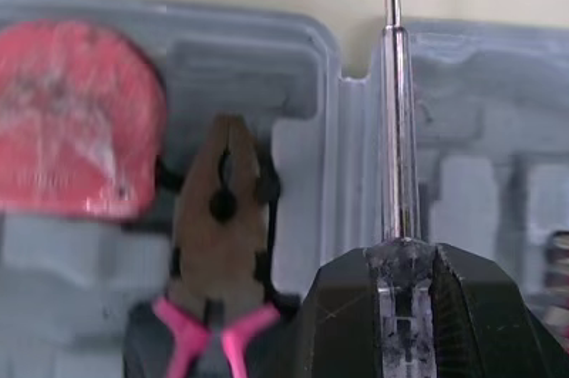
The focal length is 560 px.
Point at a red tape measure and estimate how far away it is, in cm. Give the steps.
Pixel: (49, 117)
Endpoints: (49, 214), (58, 22)
Apparent size = √((58 − 49)² + (214 − 22)²) = 192 px
Actual size ≈ 5.5 cm
Distance = focal length × actual size ÷ apparent size = 560 × 5.5 ÷ 192 = 16.0 cm
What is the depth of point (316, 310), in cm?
7.3
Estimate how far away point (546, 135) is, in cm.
18.4
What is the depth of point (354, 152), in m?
0.17
